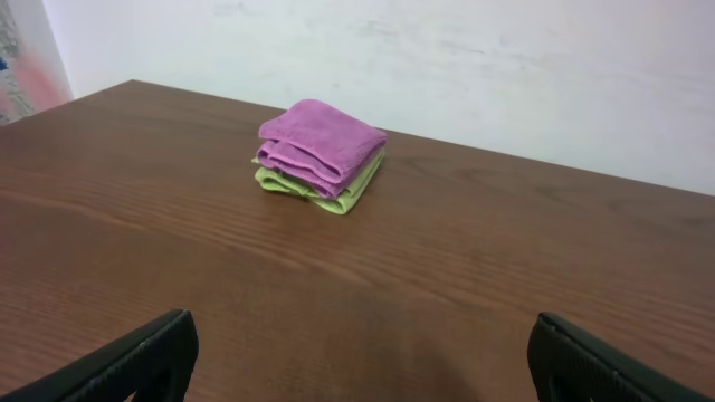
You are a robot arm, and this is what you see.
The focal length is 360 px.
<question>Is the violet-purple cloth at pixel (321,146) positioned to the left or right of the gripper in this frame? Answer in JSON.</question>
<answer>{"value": "left"}</answer>
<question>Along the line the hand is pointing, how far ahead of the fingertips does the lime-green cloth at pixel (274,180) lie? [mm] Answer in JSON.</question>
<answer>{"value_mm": 311}</answer>
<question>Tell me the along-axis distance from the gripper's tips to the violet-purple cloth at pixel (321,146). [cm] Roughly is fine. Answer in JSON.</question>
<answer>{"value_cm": 30}</answer>
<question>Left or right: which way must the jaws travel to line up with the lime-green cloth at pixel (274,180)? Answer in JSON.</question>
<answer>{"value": "left"}</answer>
